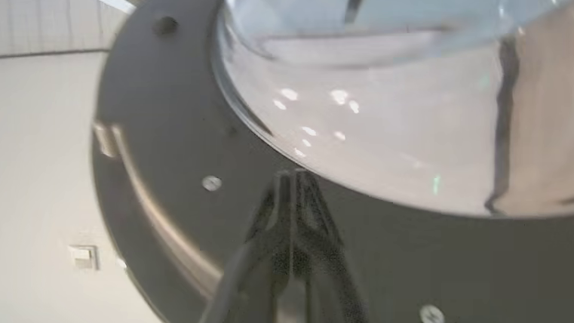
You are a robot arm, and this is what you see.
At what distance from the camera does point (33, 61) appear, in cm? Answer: 127.4 cm
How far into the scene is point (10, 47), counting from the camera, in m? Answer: 1.275 m
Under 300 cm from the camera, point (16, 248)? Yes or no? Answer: yes
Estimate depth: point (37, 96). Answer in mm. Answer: 1295 mm
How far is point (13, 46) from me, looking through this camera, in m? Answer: 1.273 m
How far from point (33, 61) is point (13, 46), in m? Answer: 0.095 m
